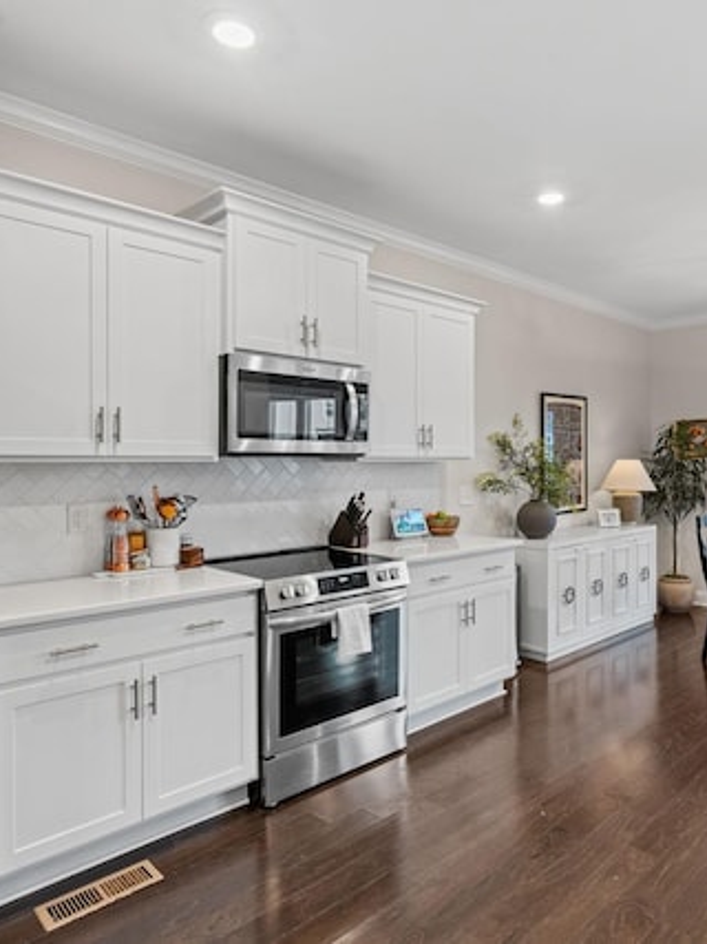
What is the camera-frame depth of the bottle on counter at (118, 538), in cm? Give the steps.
Edges: (117, 504), (116, 573)
Real size across the line of sight ≈ 28.2 cm
Apparent size = √((117 − 116)² + (573 − 504)²) = 69 px
Focal length ≈ 700 px
Depth = focal length × real size / apparent size = 700 × 28.2 / 69 = 286.1 cm
